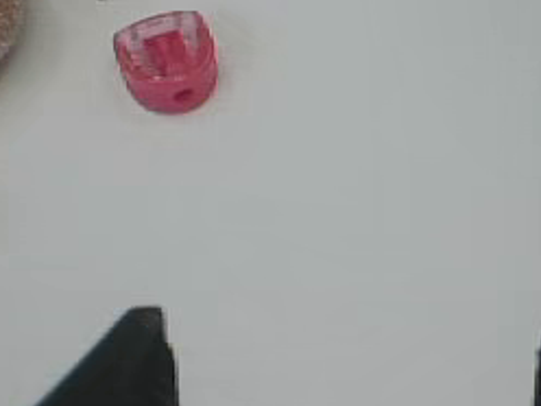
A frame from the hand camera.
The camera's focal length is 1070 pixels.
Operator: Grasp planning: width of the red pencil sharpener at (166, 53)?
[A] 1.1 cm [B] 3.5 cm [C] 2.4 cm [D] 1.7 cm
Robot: B
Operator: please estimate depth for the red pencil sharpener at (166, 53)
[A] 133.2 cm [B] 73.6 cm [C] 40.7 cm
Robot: C
